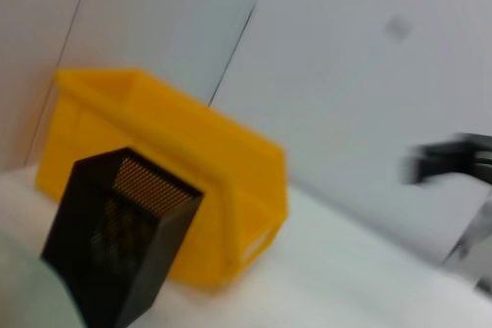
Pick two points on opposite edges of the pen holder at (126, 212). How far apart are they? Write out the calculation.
True size: about 9.3 cm
Edge pixels: (55, 216), (168, 269)
Apparent size = sqrt((168 - 55)^2 + (269 - 216)^2) = 125 px
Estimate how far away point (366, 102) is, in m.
0.809
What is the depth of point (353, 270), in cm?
67.7
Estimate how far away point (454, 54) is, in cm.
75.4
